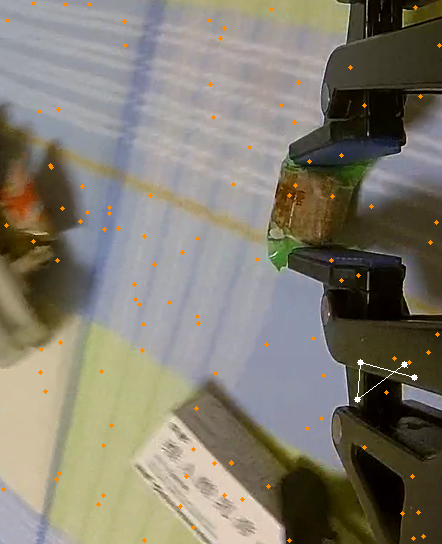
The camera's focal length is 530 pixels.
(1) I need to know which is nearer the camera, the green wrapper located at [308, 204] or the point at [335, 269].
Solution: point at [335, 269]
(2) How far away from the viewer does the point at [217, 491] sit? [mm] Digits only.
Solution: 190
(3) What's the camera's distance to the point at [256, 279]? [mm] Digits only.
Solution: 196
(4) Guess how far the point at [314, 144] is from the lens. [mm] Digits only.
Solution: 116
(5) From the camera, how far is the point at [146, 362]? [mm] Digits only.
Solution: 230
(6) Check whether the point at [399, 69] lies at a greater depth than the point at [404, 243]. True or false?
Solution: false
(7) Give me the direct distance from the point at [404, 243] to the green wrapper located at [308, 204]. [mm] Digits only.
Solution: 45
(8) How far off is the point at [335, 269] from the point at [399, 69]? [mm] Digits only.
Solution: 46
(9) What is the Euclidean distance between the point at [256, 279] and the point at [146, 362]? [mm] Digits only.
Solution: 67
